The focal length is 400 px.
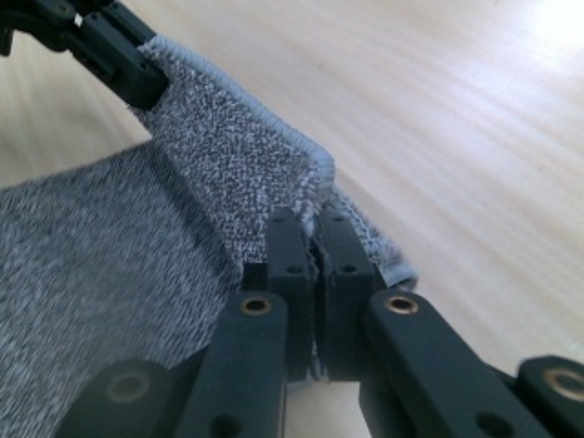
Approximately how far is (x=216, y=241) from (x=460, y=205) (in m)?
0.111

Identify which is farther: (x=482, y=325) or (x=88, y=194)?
(x=88, y=194)

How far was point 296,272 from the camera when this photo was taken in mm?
77

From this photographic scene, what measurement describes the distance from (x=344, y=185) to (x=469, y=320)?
3.23 inches

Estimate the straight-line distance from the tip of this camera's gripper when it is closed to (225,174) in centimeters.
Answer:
4.9

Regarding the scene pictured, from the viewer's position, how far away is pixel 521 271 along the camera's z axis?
0.528ft

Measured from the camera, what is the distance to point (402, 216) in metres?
0.182

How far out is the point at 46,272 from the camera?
16.9cm

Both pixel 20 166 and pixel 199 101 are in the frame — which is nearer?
pixel 199 101

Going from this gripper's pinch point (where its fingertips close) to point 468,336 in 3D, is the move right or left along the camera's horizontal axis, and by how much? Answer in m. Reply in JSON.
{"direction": "right", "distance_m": 0.061}

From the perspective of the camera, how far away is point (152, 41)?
16.8 cm

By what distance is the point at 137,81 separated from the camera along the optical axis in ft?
0.538

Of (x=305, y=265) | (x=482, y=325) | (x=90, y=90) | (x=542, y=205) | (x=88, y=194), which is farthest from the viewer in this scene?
(x=90, y=90)

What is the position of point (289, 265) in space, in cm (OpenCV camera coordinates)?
(-0.1, 0.9, 7.8)

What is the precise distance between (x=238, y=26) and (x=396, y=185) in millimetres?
200

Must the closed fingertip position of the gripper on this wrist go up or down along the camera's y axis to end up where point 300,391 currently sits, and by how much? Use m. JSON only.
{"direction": "down", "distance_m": 0.054}

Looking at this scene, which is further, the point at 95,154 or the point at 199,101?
the point at 95,154

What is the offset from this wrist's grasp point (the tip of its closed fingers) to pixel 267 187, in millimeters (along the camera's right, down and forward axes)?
(-11, -17, 15)

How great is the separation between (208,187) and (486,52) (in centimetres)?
21.0

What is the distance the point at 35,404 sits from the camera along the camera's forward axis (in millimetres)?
123

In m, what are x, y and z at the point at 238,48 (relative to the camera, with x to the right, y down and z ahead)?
(-0.040, -0.125, 0.287)

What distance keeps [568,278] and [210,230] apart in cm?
14.5

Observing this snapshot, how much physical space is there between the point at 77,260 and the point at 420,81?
21.4cm

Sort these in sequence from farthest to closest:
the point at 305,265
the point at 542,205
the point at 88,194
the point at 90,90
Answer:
the point at 90,90 > the point at 88,194 > the point at 542,205 > the point at 305,265

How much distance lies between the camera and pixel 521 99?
22.6 cm

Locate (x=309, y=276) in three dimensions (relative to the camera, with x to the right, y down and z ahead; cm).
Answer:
(0.3, 1.1, 7.7)

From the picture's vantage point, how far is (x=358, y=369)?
77mm
